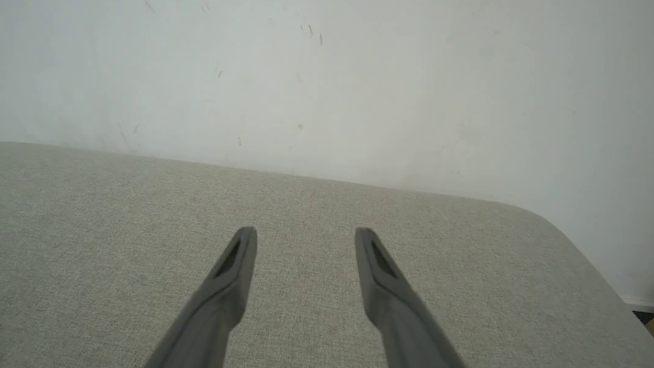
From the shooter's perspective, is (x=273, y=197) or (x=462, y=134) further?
(x=462, y=134)

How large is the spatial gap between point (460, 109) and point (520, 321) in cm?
36.0

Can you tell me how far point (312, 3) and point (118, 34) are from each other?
1.153 feet

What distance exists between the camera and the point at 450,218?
1.398ft

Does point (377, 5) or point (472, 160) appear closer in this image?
point (377, 5)

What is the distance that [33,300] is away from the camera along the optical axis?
23.0cm

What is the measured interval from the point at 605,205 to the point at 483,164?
26.4 cm

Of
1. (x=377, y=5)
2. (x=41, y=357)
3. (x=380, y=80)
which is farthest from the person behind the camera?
(x=380, y=80)

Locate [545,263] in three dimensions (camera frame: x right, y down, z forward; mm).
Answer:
(264, 96, 374)

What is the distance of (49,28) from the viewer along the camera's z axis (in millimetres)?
517

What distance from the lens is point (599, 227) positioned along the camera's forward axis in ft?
2.08

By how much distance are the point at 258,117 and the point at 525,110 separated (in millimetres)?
464

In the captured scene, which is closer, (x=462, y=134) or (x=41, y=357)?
(x=41, y=357)

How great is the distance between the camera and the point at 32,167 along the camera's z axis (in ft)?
1.37

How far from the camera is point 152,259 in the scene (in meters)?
0.28

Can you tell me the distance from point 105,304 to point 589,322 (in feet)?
1.49

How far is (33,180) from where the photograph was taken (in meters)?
0.38

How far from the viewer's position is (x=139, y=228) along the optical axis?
1.039 ft

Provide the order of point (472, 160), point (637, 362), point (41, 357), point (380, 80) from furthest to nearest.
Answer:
point (472, 160) → point (380, 80) → point (637, 362) → point (41, 357)

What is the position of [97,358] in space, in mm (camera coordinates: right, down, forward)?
(-169, 129, 203)

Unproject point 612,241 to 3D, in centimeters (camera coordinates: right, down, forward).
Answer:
(60.2, 12.2, 65.0)

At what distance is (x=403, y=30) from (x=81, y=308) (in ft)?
1.74

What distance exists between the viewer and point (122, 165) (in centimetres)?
45.1
